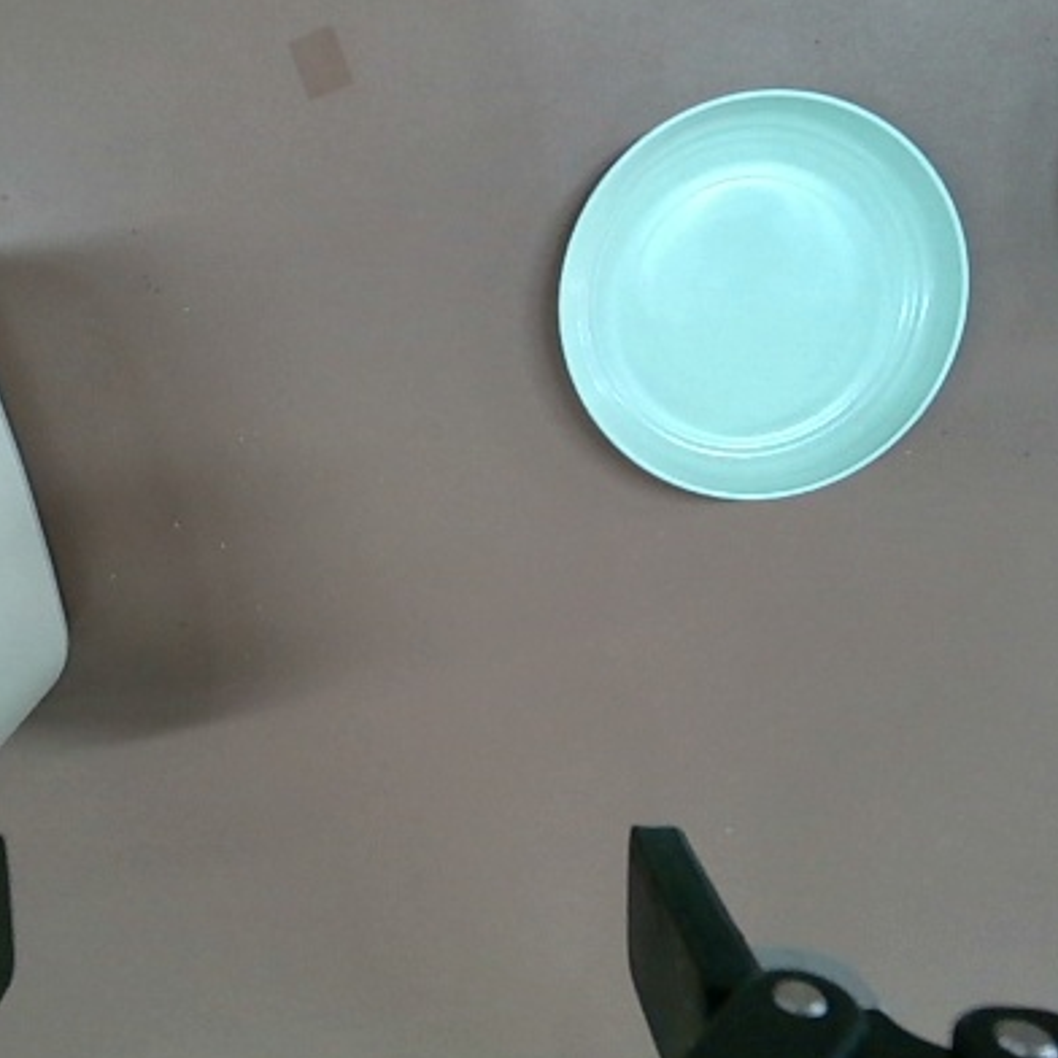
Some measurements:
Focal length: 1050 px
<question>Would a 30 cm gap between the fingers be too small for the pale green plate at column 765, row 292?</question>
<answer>nope</answer>
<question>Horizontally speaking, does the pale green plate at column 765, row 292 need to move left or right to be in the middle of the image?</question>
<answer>left</answer>
